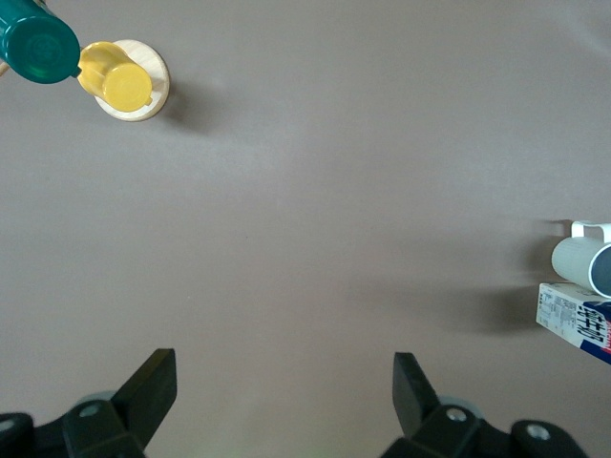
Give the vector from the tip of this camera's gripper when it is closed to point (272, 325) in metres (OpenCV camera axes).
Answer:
(-0.055, 0.106, 0.505)

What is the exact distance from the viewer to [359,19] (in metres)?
0.594

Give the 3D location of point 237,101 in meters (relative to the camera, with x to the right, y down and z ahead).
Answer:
(-0.120, -0.221, 0.621)

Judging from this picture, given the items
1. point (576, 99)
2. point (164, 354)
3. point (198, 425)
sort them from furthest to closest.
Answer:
point (198, 425), point (576, 99), point (164, 354)

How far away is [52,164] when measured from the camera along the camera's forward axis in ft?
2.133

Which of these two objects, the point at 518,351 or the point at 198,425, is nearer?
the point at 518,351

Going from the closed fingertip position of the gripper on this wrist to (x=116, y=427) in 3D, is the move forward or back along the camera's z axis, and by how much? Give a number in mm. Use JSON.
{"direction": "back", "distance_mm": 68}

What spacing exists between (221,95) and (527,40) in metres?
0.504

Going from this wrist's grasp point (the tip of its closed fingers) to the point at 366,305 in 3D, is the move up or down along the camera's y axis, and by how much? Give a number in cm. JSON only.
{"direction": "down", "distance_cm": 6.7}

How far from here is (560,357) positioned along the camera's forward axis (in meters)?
0.649

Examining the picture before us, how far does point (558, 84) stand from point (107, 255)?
2.699 ft

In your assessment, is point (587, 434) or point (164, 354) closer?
point (164, 354)

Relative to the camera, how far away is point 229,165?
636 mm

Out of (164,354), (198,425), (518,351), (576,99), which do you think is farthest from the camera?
(198,425)

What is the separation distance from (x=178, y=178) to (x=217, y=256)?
0.151 metres

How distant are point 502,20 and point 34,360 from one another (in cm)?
102.1

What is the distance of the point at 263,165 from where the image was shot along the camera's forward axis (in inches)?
24.93

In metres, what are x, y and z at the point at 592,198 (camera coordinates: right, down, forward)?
(0.474, -0.057, 0.612)

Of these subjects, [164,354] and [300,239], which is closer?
[164,354]

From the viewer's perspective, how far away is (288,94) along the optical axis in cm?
61.5

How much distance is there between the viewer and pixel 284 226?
0.645 metres

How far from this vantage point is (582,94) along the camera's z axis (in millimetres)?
592

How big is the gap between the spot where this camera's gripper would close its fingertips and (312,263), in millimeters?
487

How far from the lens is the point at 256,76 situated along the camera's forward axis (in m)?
0.614

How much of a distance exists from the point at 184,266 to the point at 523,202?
597mm

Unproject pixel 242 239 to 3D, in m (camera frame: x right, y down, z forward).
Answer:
(-0.115, 0.010, 0.652)

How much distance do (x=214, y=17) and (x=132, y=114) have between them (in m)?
0.211
